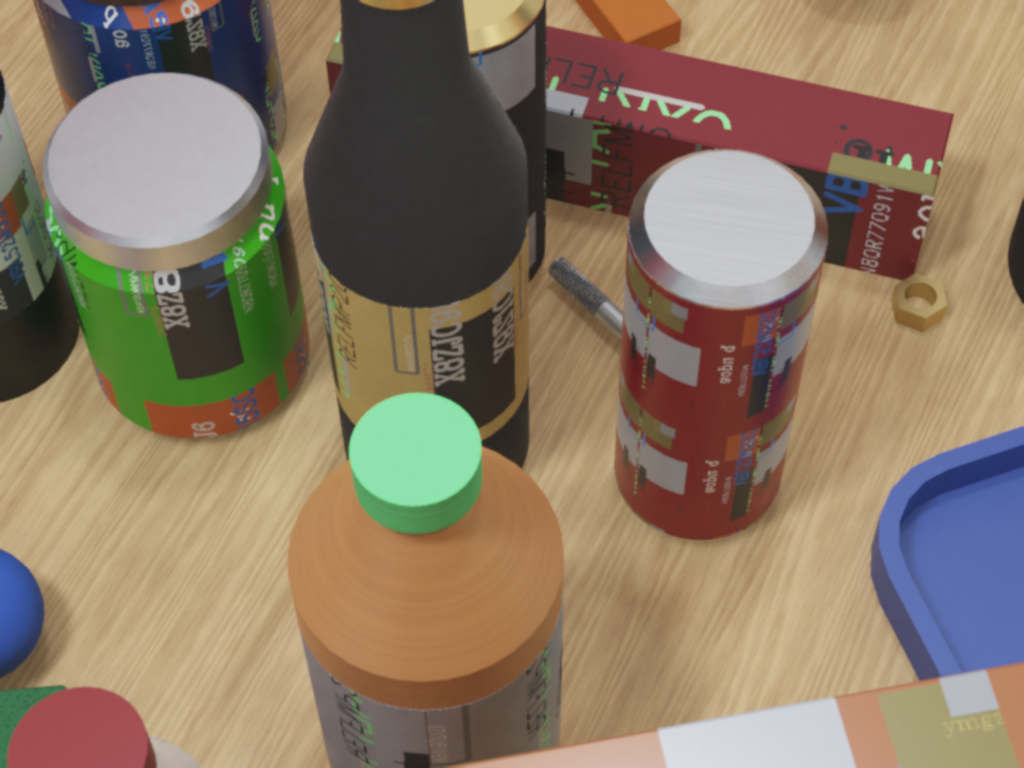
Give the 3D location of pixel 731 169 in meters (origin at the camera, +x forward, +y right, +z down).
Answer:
(0.550, 0.059, -0.058)

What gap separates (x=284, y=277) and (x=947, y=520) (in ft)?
0.72

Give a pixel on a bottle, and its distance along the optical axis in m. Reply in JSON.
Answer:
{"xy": [429, 596], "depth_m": 0.479}

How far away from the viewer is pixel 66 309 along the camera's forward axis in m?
0.67

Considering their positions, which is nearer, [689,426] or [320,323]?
[689,426]

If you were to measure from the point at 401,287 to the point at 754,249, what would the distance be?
0.307 ft

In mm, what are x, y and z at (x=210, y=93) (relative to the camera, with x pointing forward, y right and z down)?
(604, -89, -86)

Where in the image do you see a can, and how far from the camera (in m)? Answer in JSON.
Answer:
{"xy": [714, 339], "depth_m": 0.543}

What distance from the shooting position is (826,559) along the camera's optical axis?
2.088ft

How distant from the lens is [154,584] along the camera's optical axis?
63.4 cm

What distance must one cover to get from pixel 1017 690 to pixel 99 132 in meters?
0.33

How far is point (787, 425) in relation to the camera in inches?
23.71

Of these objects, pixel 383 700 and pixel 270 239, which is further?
pixel 270 239

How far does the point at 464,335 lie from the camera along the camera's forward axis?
1.853 feet

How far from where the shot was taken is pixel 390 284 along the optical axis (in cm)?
54.1

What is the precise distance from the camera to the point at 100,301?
1.972ft

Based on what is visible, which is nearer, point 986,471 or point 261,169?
point 261,169

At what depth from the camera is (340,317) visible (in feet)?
1.87

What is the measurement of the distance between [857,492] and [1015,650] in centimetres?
7.1
